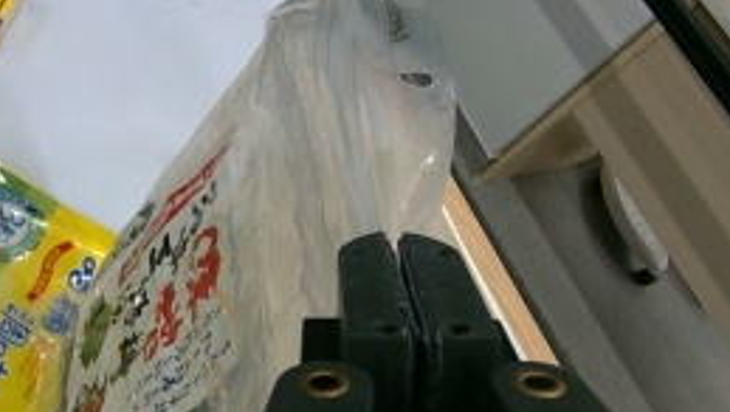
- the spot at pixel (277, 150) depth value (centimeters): 16.7
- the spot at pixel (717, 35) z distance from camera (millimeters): 1289
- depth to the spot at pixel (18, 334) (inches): 12.0
